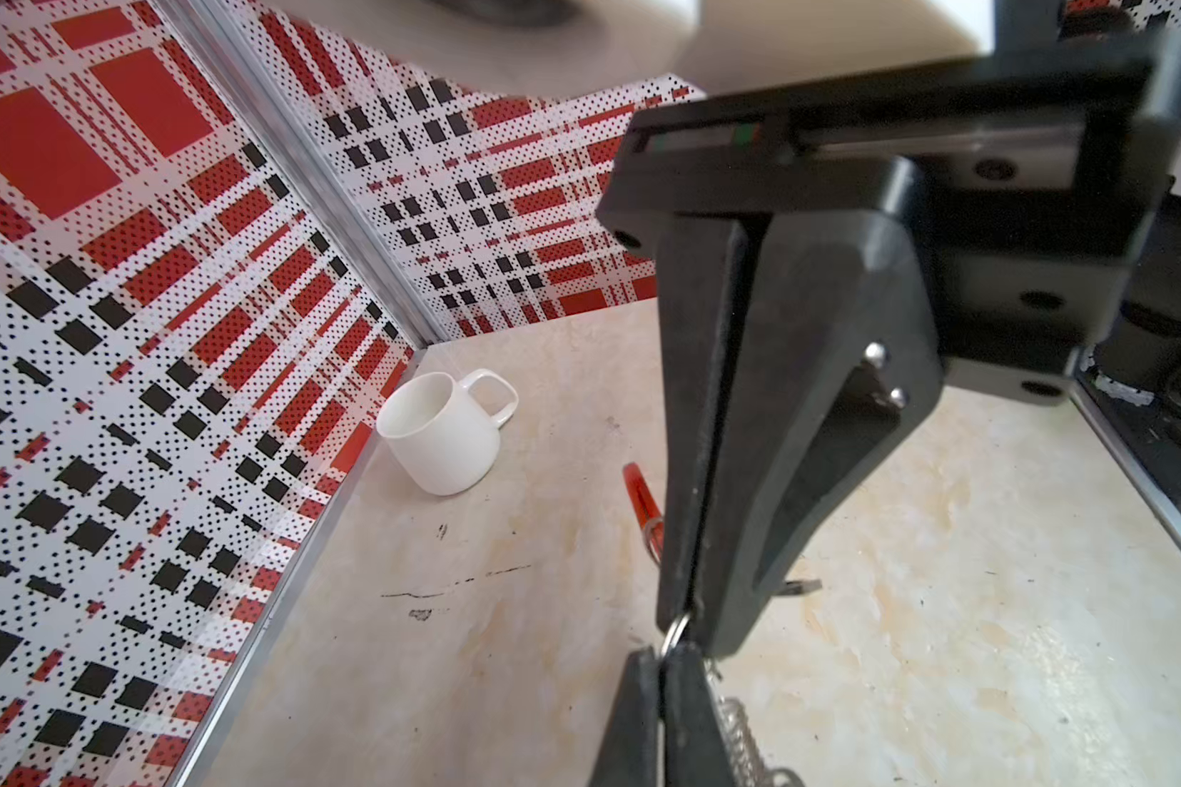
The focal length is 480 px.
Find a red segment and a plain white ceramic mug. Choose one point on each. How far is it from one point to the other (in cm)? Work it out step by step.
Red segment: pixel (134, 76), depth ≈ 43.6 cm
Plain white ceramic mug: pixel (434, 424), depth ≈ 43.9 cm
Difference in the image plane ≈ 40.0 cm
Depth difference = 43.9 - 43.6 = 0.3 cm
Total distance = √(difference in the image plane² + depth difference²) = √(40.0² + 0.3²) = 40.0 cm
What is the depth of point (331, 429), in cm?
59.2
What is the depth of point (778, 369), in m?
0.082
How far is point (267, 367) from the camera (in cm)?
52.9
